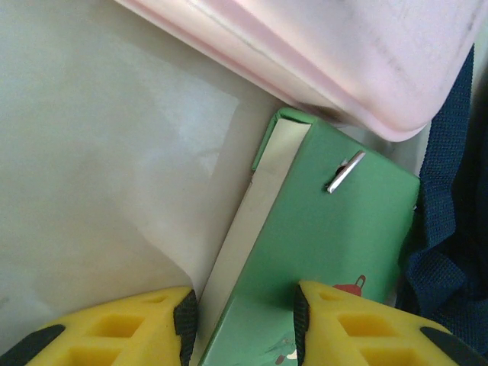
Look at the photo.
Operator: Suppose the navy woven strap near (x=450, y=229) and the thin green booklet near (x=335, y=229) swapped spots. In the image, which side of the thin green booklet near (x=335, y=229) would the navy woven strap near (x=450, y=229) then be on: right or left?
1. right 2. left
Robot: 2
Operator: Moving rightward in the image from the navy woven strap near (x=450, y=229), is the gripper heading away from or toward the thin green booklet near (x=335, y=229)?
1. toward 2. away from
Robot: 2
